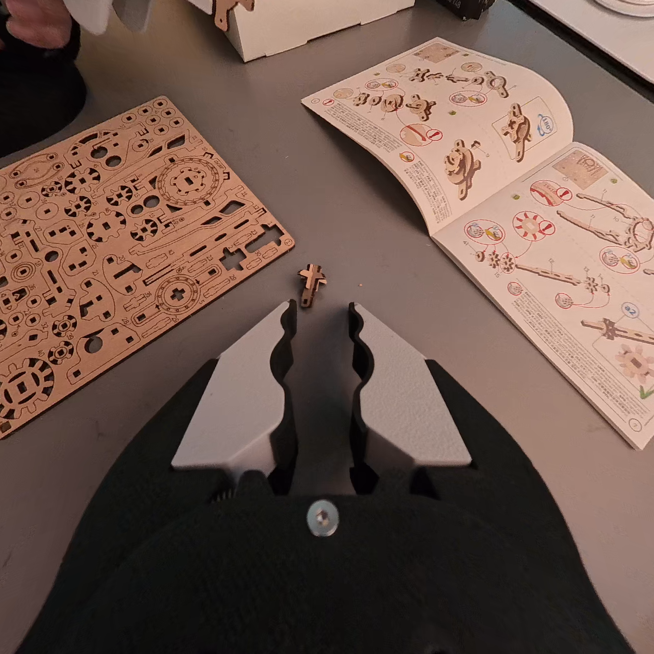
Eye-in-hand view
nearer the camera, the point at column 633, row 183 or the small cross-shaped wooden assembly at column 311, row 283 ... The small cross-shaped wooden assembly at column 311, row 283
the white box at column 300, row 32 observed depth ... 8.7 inches
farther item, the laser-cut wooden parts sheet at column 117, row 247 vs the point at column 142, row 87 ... The point at column 142, row 87
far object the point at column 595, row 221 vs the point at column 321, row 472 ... The point at column 595, row 221
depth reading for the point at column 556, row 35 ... 9.5 inches
